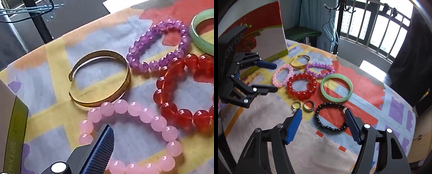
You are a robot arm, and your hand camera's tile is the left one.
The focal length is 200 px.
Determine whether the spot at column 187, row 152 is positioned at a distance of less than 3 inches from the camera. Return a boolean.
False
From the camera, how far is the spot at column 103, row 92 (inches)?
Approximately 7.5 inches.
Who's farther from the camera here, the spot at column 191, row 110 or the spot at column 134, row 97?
The spot at column 134, row 97.
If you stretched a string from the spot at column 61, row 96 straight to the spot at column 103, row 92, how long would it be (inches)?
Approximately 1.7 inches.
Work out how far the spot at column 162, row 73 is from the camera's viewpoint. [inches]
Approximately 6.8 inches.
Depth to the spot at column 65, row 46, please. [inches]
Approximately 9.6 inches.
